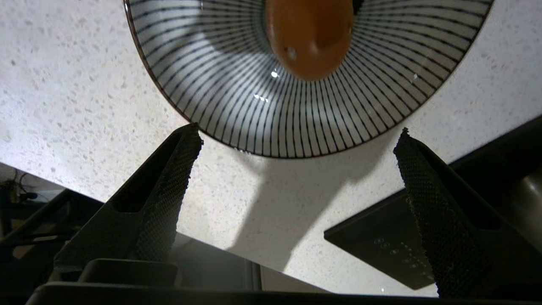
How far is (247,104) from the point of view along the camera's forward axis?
183mm

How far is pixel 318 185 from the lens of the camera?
0.270m

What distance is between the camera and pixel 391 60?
6.82 inches

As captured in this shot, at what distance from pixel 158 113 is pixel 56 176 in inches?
4.44

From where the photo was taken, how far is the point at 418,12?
15.6 centimetres

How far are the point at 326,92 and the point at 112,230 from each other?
15.5cm

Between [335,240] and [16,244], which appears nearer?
[335,240]

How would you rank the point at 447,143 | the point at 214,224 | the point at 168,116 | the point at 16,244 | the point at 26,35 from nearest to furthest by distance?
the point at 26,35 < the point at 168,116 < the point at 447,143 < the point at 214,224 < the point at 16,244

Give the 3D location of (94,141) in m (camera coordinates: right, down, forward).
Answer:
(-0.132, -0.008, 0.203)

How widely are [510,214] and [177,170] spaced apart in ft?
1.133

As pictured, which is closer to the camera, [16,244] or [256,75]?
[256,75]

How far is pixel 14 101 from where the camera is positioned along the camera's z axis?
0.175 m

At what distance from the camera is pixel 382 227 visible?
323mm

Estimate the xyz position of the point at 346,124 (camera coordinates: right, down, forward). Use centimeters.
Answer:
(5.3, -2.0, 19.5)

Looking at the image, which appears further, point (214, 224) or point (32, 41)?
point (214, 224)

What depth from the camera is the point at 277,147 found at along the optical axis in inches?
7.69

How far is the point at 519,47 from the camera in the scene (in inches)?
7.59

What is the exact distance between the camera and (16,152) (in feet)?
0.670

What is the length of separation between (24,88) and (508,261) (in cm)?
24.4

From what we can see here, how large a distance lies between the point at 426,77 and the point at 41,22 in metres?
0.224

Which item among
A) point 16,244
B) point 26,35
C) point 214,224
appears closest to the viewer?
point 26,35

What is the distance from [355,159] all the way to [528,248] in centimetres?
18.2

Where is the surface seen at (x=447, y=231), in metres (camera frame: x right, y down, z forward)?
(0.054, 0.024, 0.083)
